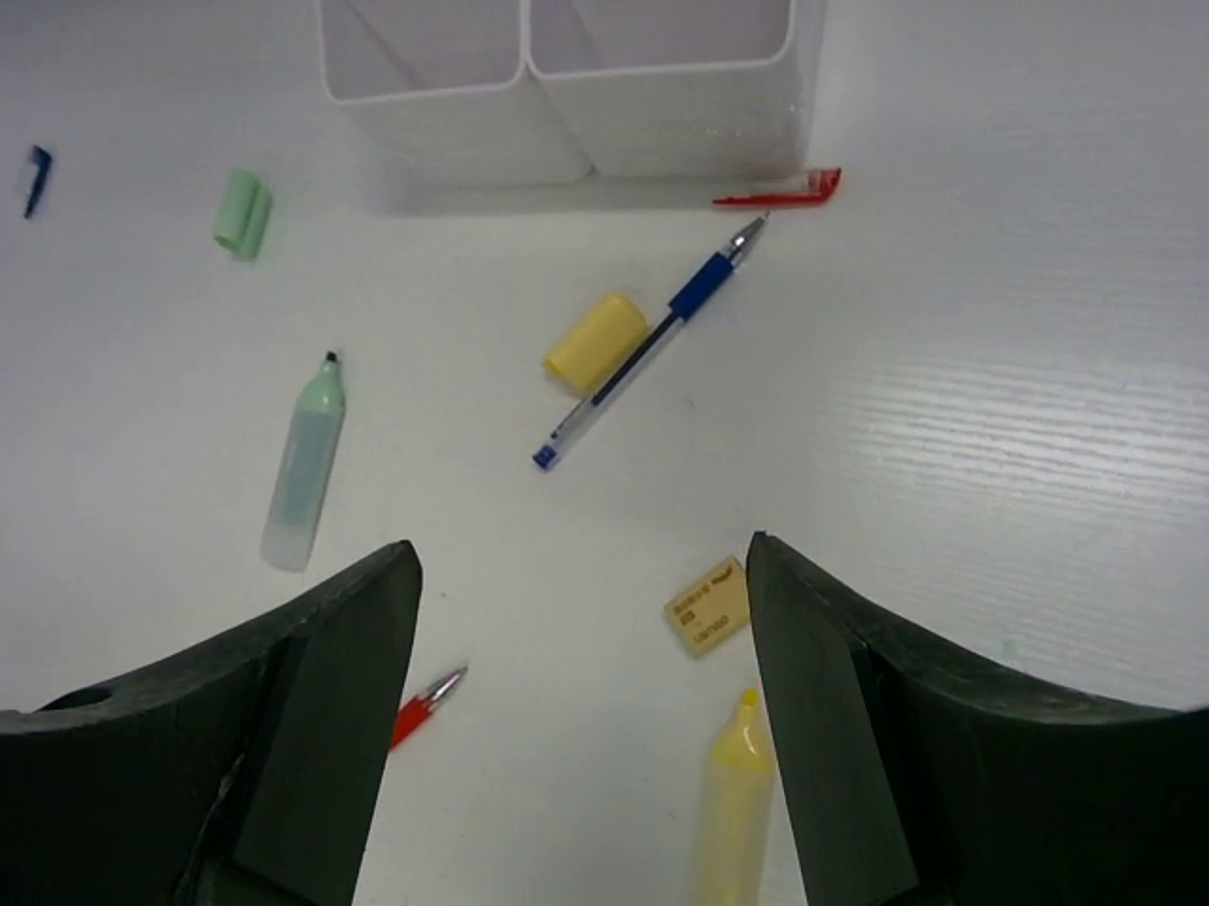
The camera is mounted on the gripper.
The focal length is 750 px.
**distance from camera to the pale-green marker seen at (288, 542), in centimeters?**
34.9 cm

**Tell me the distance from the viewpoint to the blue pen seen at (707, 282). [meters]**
0.297 m

